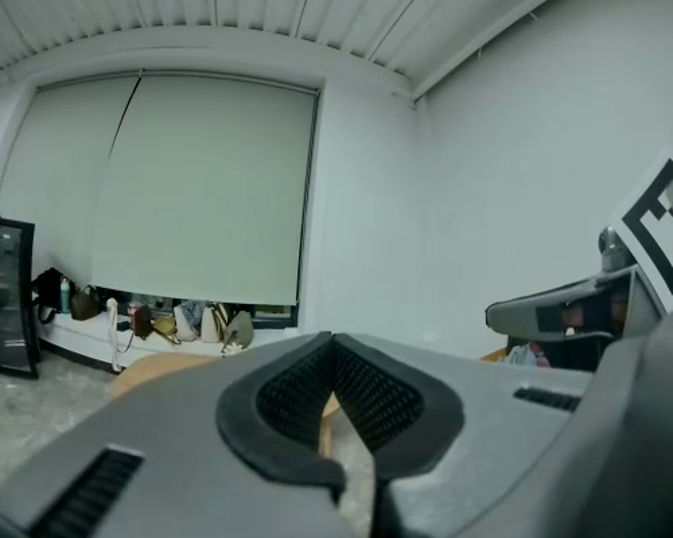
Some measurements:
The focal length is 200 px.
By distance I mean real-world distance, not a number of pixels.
[INFO] Euclidean the spot at pixel x=314, y=74–the spot at pixel x=294, y=117: 48 centimetres
[INFO] depth at the spot at pixel x=294, y=117: 153 centimetres
[INFO] depth of the spot at pixel x=357, y=187: 158 centimetres
[INFO] the spot at pixel x=181, y=162 observed depth: 122 centimetres
[INFO] more remote of the spot at pixel x=314, y=74 and the spot at pixel x=395, y=392: the spot at pixel x=314, y=74
[INFO] the spot at pixel x=226, y=69 range from camera: 118 centimetres
